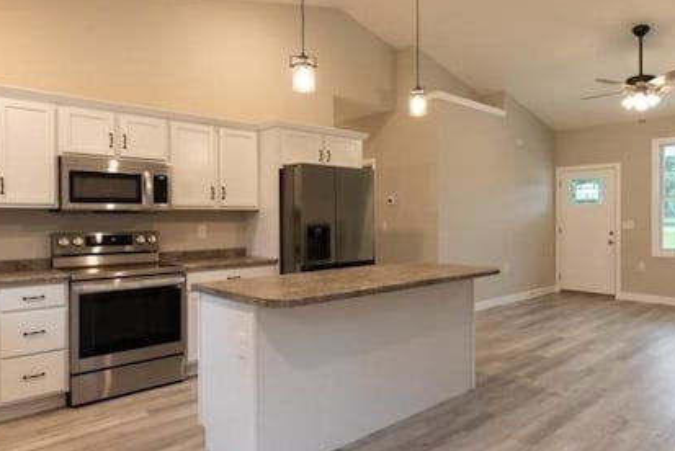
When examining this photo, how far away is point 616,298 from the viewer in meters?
7.18

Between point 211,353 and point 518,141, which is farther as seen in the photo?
point 518,141

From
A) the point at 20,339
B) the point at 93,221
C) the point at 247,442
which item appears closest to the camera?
the point at 247,442

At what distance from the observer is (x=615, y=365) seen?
4.02 m

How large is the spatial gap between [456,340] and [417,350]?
425 mm

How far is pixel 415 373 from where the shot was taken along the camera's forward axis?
3207 millimetres

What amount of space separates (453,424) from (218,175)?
9.33ft

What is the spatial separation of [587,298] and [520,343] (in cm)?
317

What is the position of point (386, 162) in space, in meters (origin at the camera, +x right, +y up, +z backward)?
(0.69, 0.84, -6.79)

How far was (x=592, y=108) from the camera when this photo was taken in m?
6.93

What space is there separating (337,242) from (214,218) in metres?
1.16

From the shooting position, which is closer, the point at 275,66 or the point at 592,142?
the point at 275,66

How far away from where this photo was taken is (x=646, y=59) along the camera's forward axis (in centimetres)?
544

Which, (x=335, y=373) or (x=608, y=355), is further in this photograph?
(x=608, y=355)

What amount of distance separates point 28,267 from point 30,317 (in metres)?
0.62

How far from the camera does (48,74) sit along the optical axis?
404cm

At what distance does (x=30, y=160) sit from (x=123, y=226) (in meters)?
0.87

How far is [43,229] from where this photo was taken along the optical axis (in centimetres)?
400

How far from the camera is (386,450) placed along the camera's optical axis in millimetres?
2740

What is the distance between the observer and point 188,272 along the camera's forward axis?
4.04 metres

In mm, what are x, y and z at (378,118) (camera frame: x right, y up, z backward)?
(578, 1437, -6819)

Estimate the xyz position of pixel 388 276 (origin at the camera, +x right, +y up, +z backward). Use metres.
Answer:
(0.31, -0.31, -3.00)

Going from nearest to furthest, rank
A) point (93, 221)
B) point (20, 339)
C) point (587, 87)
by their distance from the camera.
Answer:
point (20, 339)
point (93, 221)
point (587, 87)
